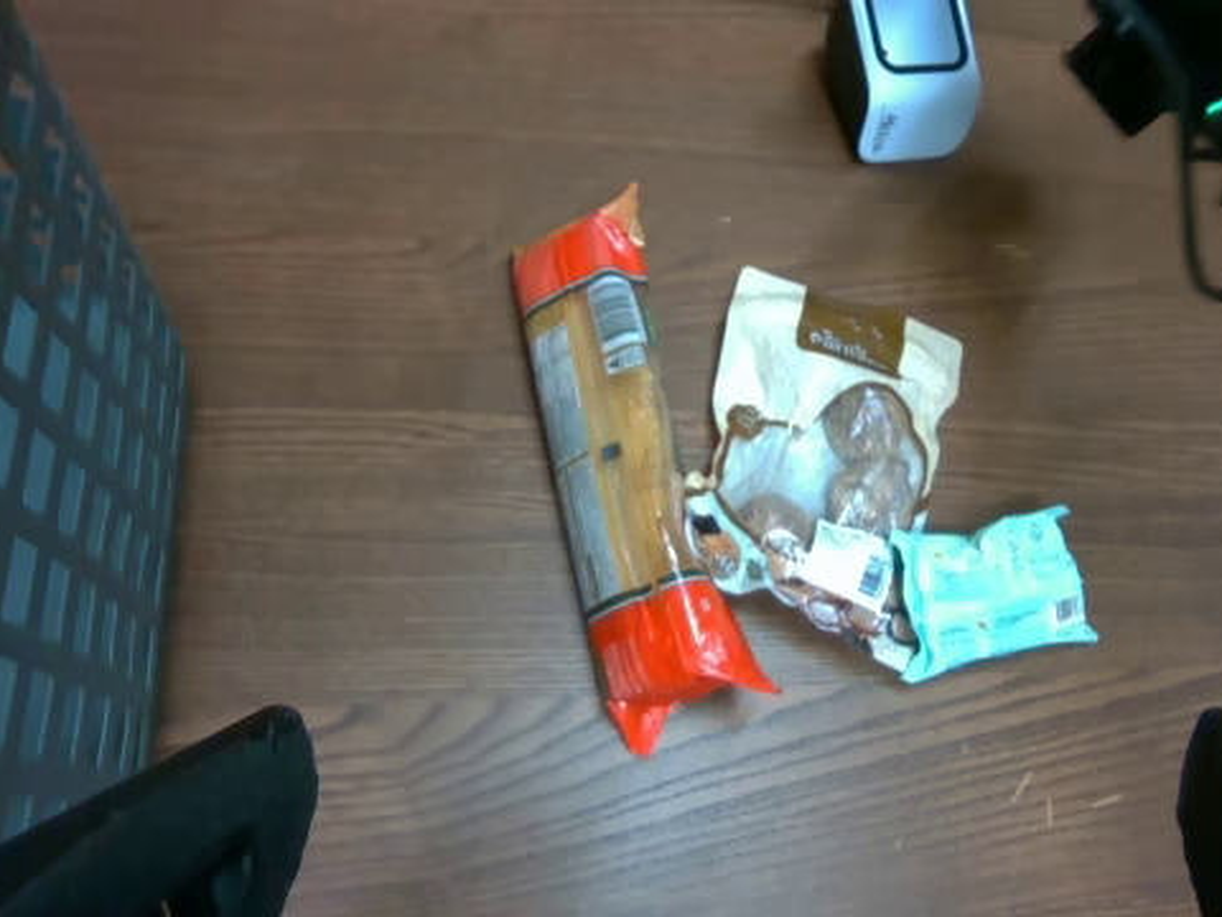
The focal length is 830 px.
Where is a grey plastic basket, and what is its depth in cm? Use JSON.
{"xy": [49, 347], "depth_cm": 26.8}
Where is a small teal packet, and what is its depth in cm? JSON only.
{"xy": [989, 584], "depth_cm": 45.8}
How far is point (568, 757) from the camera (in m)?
0.407
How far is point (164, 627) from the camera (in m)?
0.375
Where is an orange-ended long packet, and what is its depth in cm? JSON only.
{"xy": [665, 632], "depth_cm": 38.9}
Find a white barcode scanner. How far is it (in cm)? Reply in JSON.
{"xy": [902, 64], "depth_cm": 56.1}
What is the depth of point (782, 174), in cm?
58.8
